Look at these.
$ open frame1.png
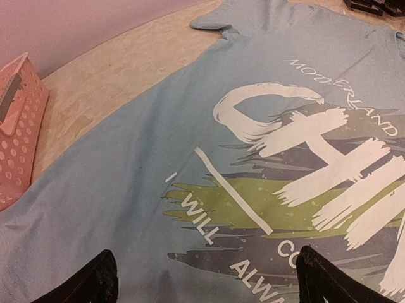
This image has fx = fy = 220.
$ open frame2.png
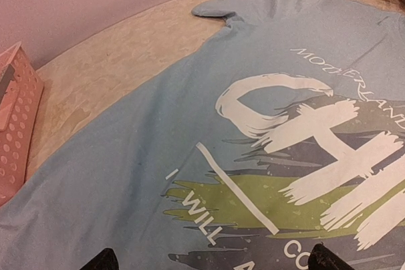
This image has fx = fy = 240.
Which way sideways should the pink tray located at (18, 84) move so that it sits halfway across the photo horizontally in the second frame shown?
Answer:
right
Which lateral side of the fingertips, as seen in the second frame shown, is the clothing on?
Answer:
right
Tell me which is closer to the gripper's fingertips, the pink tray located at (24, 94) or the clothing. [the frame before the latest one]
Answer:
clothing
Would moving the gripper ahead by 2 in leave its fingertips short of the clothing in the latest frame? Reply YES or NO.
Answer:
YES
